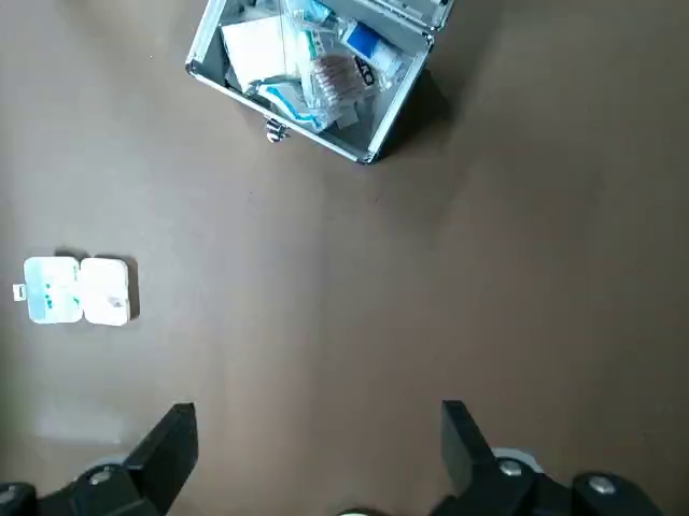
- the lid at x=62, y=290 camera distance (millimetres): 688
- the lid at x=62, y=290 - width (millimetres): 109
